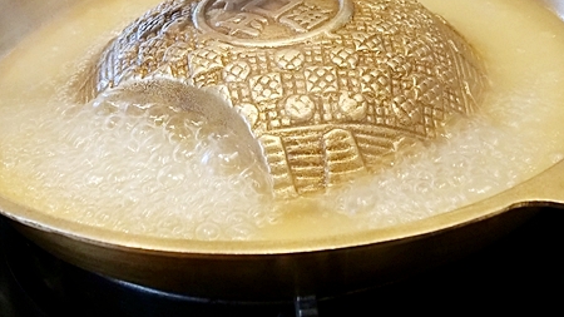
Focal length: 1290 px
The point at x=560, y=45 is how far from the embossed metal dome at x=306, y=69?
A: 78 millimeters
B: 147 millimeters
B: 147 millimeters
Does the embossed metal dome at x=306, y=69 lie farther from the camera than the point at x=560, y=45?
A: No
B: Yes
A: No
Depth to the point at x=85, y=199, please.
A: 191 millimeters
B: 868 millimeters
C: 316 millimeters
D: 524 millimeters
D: 524 millimeters
